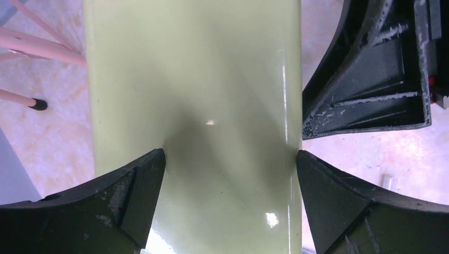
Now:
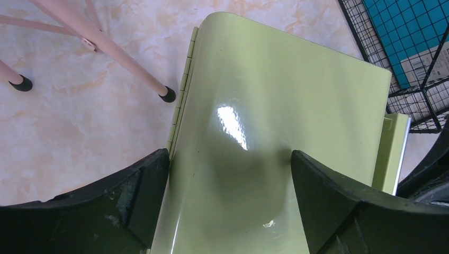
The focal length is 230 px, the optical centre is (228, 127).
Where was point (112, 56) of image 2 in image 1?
[46, 56]
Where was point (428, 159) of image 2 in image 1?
moved
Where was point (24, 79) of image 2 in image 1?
[36, 100]
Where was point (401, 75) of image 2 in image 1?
out of view
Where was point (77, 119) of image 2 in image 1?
[82, 119]
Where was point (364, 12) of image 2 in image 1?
out of view
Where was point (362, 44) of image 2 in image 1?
out of view
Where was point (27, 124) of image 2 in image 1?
[55, 134]
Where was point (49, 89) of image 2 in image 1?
[58, 102]
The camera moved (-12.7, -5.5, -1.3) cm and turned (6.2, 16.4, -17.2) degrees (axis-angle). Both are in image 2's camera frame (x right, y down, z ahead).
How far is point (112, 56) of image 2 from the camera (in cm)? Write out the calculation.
Same point in image 1: (46, 56)
Lens distortion: small
With the camera's turn undone = (46, 56) rotated by (-6.2, -16.4, 17.2) degrees = (-43, -10)
Shift in x = -43 − 112 = -155 px
Pixels from centre = -43 − 228 = -271 px
Depth = (focal length × move right − pixels from centre × move ahead) / shift = (230 × (-12.7) − (-271) × (-1.3)) / (-155) = (-2921 − 352.3) / (-155) = -3273.3 / (-155) = 21.1 cm
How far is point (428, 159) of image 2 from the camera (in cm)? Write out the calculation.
Same point in image 1: it moved, so can't triangulate
Depth by eye ≈ 21.9 cm
